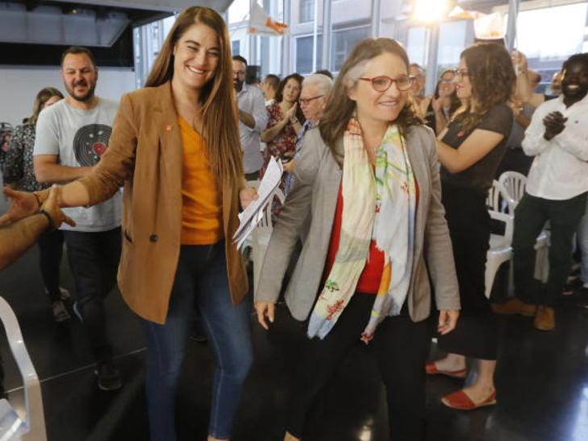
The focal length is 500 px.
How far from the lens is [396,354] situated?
172 centimetres

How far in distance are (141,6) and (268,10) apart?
2.48 meters

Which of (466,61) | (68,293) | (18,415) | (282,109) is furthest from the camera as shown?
(282,109)

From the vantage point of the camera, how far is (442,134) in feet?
8.14

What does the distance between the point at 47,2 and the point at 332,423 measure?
12547 mm

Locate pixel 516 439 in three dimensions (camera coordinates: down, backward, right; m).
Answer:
(0.94, -2.37, 0.93)

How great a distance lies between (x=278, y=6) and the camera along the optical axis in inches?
347

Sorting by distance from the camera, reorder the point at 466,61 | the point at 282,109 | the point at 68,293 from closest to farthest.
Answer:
the point at 466,61, the point at 68,293, the point at 282,109

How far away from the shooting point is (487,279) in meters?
3.19

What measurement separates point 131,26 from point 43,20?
7.72 feet

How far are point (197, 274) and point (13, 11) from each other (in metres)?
13.3

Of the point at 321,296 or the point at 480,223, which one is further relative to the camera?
the point at 480,223

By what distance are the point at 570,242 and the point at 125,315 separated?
284 centimetres

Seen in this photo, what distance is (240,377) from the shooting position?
1.80 metres

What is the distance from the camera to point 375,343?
1.79 meters

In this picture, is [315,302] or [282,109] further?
[282,109]

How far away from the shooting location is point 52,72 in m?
13.9

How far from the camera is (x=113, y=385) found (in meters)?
2.47

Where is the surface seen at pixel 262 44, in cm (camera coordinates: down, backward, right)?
(-327, -940, -62)

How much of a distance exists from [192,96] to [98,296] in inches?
51.6

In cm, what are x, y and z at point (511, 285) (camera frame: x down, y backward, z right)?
(45, -378, 146)

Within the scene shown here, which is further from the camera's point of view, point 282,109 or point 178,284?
point 282,109

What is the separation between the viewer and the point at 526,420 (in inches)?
98.9
